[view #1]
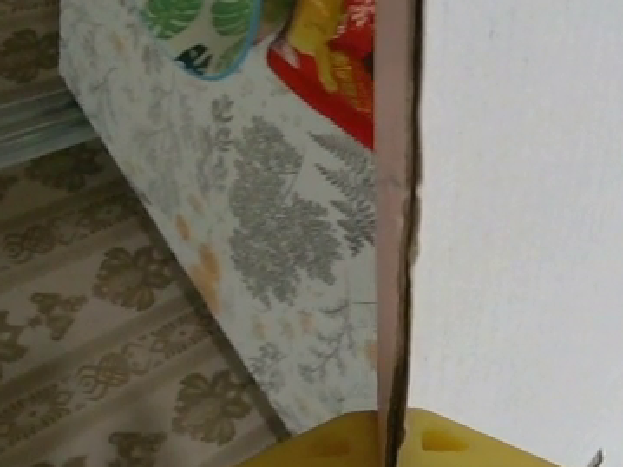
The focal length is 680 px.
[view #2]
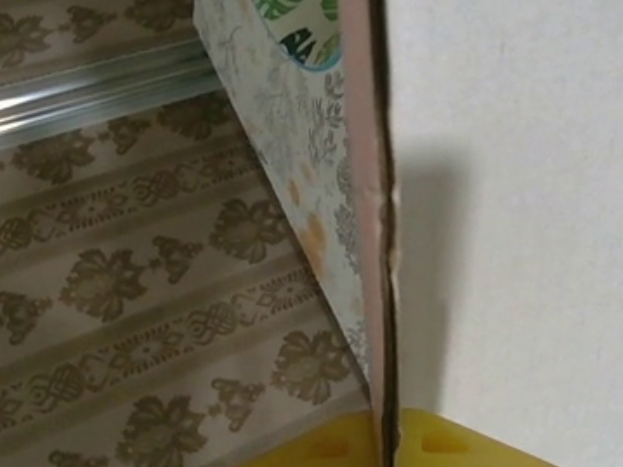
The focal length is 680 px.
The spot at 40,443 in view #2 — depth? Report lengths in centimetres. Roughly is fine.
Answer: I'd estimate 56 centimeters.
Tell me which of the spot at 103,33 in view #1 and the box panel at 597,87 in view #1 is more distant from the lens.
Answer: The spot at 103,33 in view #1 sits farther back.
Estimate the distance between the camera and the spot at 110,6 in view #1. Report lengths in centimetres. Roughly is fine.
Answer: Approximately 49 centimeters.
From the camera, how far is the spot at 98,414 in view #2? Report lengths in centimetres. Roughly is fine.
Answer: It's about 58 centimeters away.
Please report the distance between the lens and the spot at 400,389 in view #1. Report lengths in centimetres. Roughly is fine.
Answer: Close to 8 centimeters.
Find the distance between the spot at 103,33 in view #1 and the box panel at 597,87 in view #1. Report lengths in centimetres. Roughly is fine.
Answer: I'd say 48 centimeters.
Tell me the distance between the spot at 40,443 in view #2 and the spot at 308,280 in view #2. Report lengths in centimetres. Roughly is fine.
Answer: I get 26 centimeters.
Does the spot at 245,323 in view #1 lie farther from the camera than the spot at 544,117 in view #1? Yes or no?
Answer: yes
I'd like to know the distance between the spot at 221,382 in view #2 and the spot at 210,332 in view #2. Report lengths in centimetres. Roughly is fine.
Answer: ~5 centimeters
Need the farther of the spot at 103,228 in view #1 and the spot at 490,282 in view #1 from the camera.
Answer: The spot at 103,228 in view #1.
